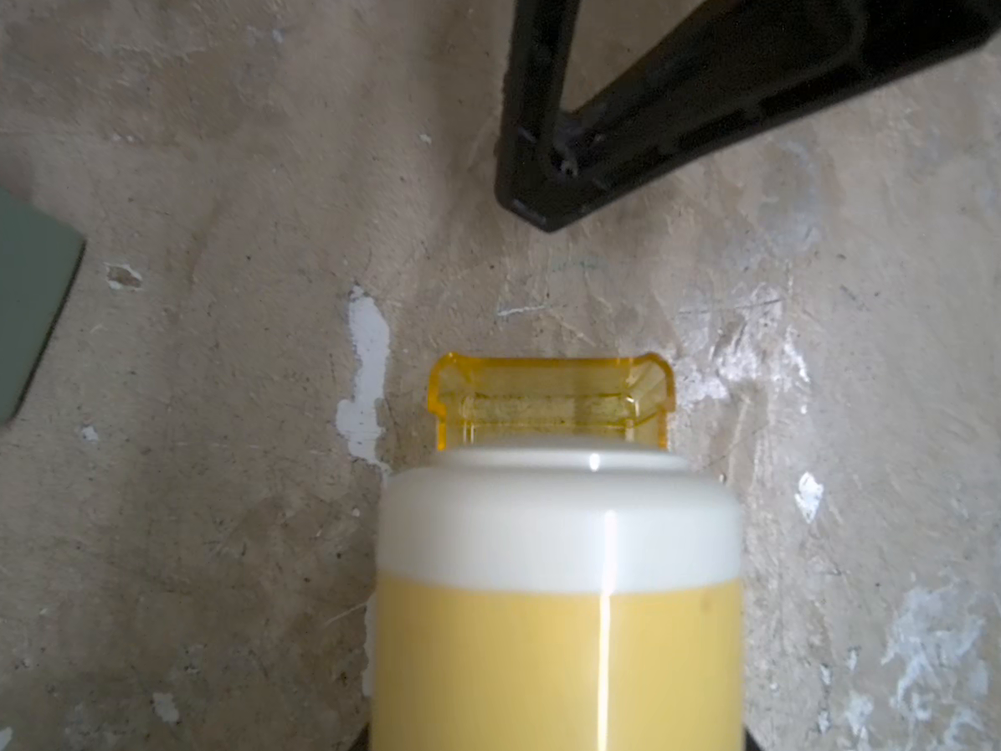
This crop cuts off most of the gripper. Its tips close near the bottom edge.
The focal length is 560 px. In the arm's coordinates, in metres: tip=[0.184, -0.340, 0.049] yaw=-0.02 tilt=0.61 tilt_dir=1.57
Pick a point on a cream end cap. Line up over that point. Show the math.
Cream end cap: pixel (558, 703)
Where the gripper would land: (562, 660)
Gap right in the picture ≈ 0.000 m
Gap up in the picture ≈ 0.016 m, ignoring height (the point only appears below the landing spot because of the viewpoint)
Picture right, in the arm's axes = (cos(yaw), sin(yaw)) = (cos(-0.02), sin(-0.02)) = (1.000, -0.020)
Picture up, in the arm's axes = (-sin(yaw), cos(yaw)) = (0.020, 1.000)
Move = gap right · picture right + gap up · picture up = 0.000 · (1.000, -0.020) + 0.016 · (0.020, 1.000) = (0.000, 0.016) m
Goal = tip + move = (0.184, -0.340) + (0.000, 0.016) = (0.184, -0.324) m
Distance to move = √(0.000² + 0.016²) = 0.016 m
Lined up before moving (within 0.02 m)? 0.016 < 0.02, so yes
